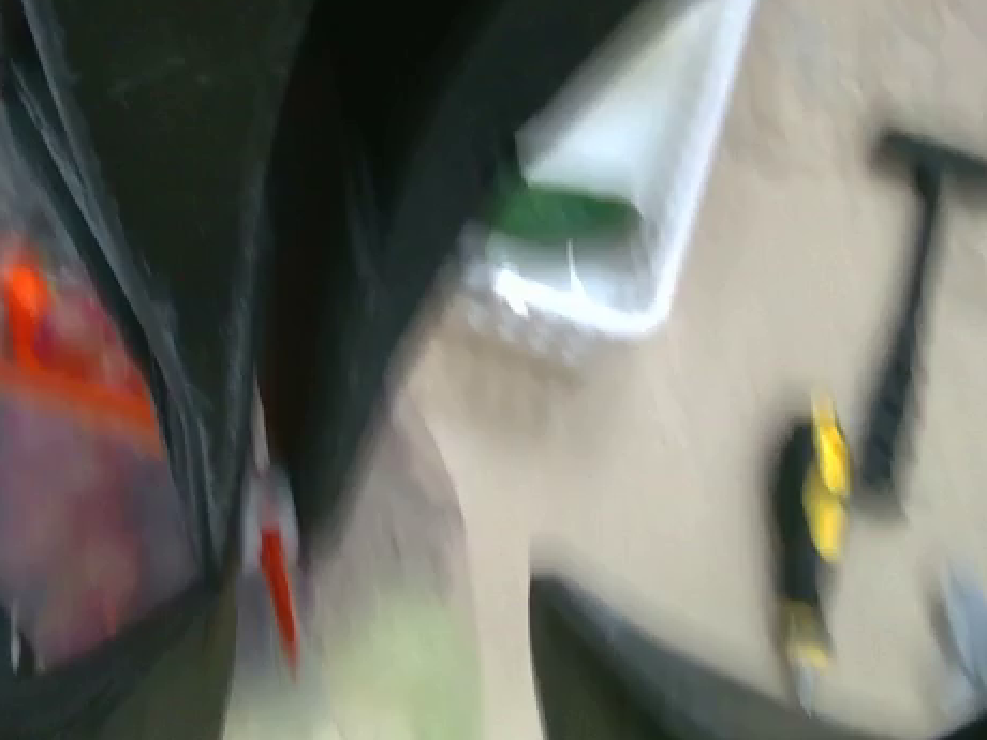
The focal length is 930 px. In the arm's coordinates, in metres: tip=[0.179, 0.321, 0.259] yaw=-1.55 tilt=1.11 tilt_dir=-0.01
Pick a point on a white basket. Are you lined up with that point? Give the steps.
White basket: pixel (571, 299)
Where the gripper would land if it went straight down: (339, 624)
Offset right in the picture ~ 0.099 m
Offset up in the picture ~ 0.132 m
Picture right, in the arm's axes = (cos(yaw), sin(yaw)) = (cos(-1.55), sin(-1.55)) = (0.021, -1.000)
Picture up, in the arm's axes = (-sin(yaw), cos(yaw)) = (1.000, 0.021)
Move = offset right * picture right + offset up * picture up = 0.099 * (0.021, -1.000) + 0.132 * (1.000, 0.021) = (0.134, -0.096) m
New position = tip + move = (0.179, 0.321) + (0.134, -0.096) = (0.313, 0.225) m
Length of the move = sqrt(0.134**2 + (-0.096)**2) = 0.165 m
Lined up (within 0.02 m)? 0.165 >= 0.02, so no
